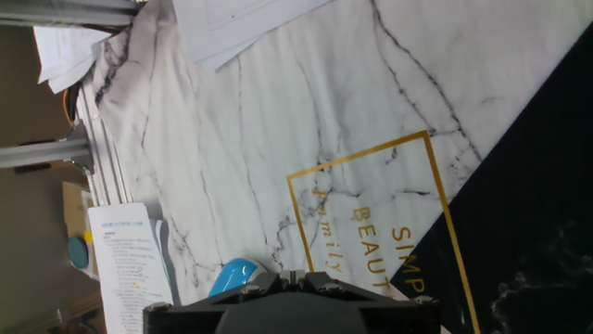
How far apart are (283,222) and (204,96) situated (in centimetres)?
19.2

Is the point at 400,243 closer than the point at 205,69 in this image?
Yes

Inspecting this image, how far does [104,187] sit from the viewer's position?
29.01 inches

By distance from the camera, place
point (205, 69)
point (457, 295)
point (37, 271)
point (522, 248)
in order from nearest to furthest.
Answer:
point (522, 248), point (457, 295), point (205, 69), point (37, 271)

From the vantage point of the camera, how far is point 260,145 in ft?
1.622

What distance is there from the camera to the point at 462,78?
0.345m

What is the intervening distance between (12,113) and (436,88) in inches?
79.55

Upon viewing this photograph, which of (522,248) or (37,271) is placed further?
(37,271)

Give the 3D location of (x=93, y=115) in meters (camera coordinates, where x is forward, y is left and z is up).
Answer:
(0.713, 0.349, 0.080)

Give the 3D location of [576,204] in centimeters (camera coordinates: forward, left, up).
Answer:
(31.2, -20.6, -3.1)

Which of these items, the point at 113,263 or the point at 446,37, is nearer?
the point at 446,37

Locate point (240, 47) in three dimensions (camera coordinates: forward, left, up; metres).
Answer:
(0.485, 0.068, 0.133)

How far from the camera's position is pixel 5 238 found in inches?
68.99

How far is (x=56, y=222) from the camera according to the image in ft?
6.257

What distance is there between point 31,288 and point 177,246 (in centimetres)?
160.3

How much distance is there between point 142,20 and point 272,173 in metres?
0.271

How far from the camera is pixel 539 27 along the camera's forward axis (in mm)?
306

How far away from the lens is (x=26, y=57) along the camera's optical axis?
1889mm

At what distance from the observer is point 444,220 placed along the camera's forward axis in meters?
0.376

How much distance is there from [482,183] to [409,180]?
0.064m

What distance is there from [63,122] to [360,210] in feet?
6.483

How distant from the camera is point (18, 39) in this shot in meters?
1.870

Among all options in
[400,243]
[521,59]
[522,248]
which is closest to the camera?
[521,59]
